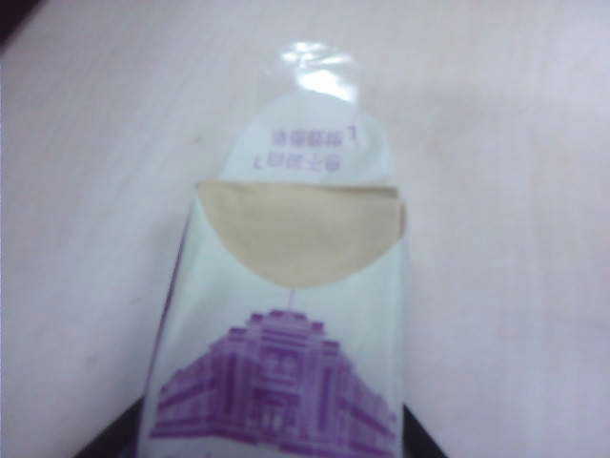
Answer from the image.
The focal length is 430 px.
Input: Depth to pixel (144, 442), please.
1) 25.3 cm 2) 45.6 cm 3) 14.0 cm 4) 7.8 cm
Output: 4
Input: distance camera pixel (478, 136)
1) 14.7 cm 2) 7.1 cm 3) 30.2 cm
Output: 1
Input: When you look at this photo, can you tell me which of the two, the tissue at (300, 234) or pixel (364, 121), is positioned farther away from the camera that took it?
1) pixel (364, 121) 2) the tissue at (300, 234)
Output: 1
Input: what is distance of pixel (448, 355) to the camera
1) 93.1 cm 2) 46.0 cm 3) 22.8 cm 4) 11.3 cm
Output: 4
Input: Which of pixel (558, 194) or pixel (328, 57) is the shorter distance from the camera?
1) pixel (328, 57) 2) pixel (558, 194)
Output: 2
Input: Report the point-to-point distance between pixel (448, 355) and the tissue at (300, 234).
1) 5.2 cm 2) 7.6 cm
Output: 1
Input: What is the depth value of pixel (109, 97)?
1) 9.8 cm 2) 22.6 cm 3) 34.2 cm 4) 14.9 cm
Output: 4
